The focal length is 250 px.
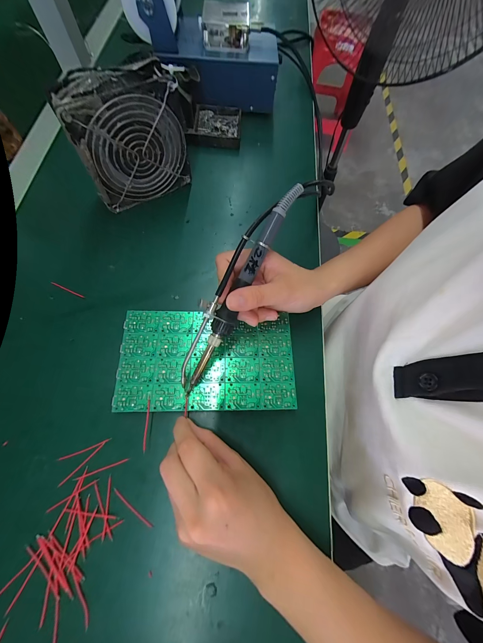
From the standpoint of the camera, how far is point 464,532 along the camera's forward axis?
0.137m

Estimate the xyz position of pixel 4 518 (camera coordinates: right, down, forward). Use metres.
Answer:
(-0.199, 0.166, 0.210)

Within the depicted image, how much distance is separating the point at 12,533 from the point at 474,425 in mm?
346

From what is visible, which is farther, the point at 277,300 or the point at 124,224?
the point at 124,224

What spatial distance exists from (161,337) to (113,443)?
0.352 ft

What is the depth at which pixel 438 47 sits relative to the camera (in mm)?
461

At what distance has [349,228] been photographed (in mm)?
1338

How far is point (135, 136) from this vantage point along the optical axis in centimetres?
27.0

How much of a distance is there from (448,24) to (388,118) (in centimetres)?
175.9

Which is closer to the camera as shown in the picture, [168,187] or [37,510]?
[37,510]

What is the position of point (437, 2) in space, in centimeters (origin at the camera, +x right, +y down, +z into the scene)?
(32.2, -52.6, 41.1)

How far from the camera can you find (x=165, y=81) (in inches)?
9.71

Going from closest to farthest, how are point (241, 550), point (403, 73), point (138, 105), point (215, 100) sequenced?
point (241, 550) < point (138, 105) < point (215, 100) < point (403, 73)

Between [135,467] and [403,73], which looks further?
[403,73]

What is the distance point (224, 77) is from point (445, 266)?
42.1 cm

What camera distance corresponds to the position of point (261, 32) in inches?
14.40

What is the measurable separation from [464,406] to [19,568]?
342 mm

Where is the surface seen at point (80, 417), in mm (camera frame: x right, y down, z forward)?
(-154, 92, 238)

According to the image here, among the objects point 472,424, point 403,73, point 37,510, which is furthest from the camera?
point 403,73

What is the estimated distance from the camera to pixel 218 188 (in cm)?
36.1

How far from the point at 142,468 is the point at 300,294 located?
21.5cm

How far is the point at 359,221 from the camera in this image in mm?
1371

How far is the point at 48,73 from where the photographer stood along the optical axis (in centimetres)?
44.4
